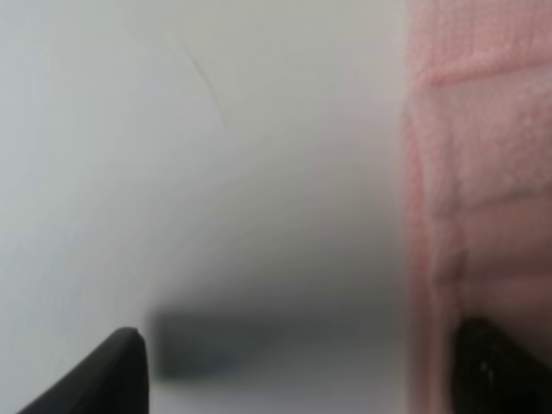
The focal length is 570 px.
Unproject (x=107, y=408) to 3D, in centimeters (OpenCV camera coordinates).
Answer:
(-2.7, 3.3, 9.3)

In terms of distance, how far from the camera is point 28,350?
0.129 metres

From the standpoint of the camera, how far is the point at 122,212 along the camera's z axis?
0.119 m

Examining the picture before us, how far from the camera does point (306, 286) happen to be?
12.3cm

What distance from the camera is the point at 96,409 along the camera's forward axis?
0.088 metres

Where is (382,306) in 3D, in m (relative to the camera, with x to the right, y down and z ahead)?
(0.023, 0.021, 0.124)

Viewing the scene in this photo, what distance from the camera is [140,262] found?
122 mm

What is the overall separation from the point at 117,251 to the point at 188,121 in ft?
0.105

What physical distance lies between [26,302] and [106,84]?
0.169 feet

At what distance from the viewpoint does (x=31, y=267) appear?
0.404 feet

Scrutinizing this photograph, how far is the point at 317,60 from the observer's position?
0.110 meters

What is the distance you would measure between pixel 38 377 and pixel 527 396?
102mm

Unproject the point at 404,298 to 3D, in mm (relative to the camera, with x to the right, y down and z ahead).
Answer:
(27, 19, 123)

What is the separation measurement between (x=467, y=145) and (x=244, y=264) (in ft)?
0.166

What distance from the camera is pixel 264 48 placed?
0.358ft

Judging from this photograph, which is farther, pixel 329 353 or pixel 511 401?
pixel 329 353

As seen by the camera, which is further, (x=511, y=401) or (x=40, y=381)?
(x=40, y=381)

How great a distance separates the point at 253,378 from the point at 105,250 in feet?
0.144

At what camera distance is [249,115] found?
0.370 ft

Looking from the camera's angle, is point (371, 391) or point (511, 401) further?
point (371, 391)

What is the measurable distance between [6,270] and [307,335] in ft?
0.219
